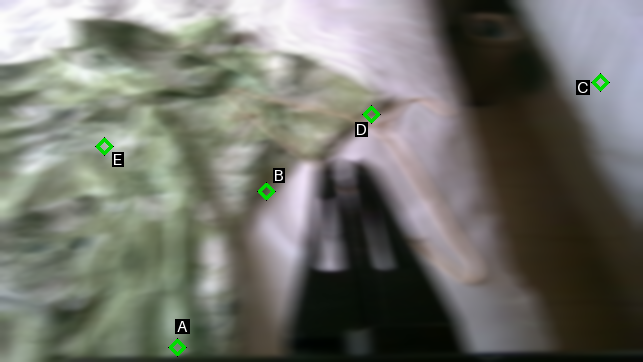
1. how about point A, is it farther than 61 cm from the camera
no
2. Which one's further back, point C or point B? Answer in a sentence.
The more distant is point C.
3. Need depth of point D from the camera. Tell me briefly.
Depth: 46.2 cm.
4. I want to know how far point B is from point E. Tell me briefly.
Straight line: 24.7 cm.
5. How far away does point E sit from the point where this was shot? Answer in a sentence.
It's roughly 43.8 cm from the lens.
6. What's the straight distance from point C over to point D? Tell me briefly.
~66.9 cm
